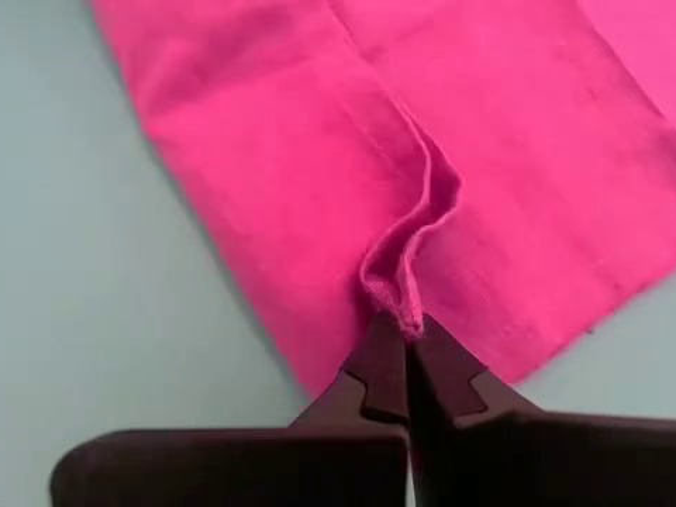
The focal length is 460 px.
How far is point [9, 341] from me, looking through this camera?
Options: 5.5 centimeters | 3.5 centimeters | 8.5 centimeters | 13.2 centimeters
13.2 centimeters
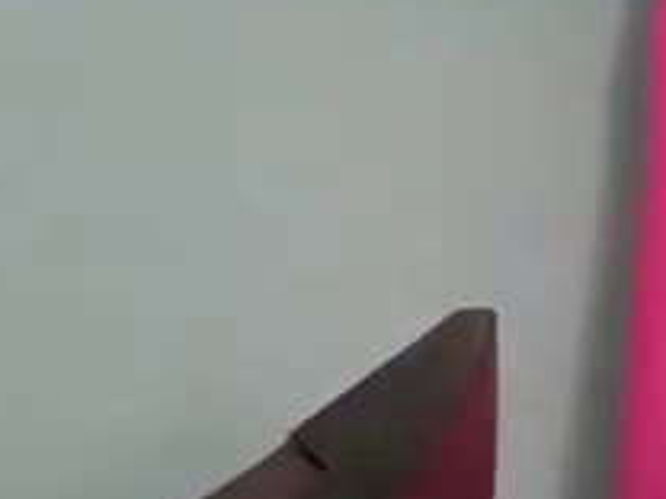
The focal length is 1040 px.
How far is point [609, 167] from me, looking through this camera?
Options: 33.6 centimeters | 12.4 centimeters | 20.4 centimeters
20.4 centimeters
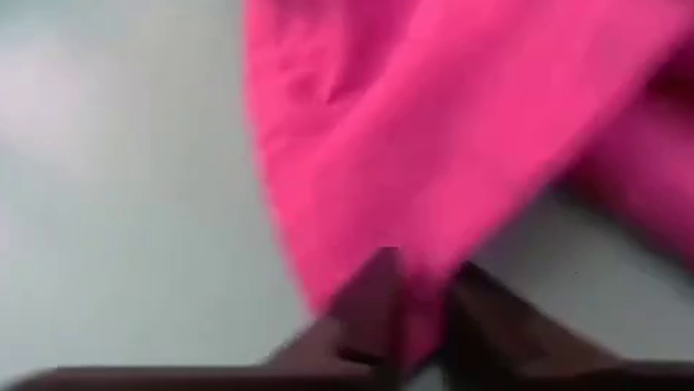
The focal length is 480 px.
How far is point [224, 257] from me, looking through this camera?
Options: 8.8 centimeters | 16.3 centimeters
16.3 centimeters
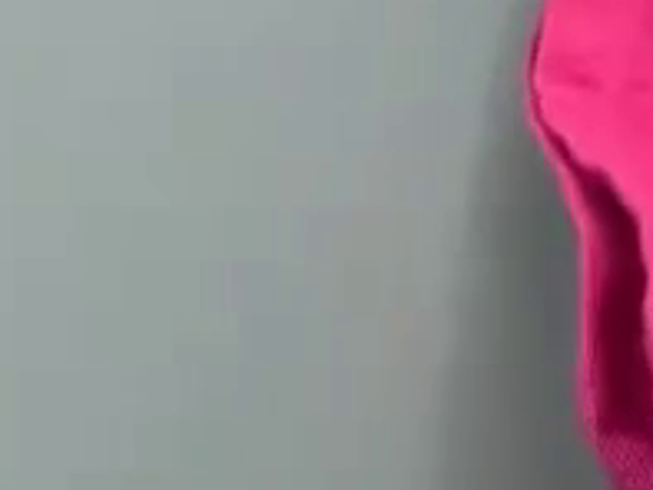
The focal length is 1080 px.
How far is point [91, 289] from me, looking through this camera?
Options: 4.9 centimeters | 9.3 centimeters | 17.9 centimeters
17.9 centimeters
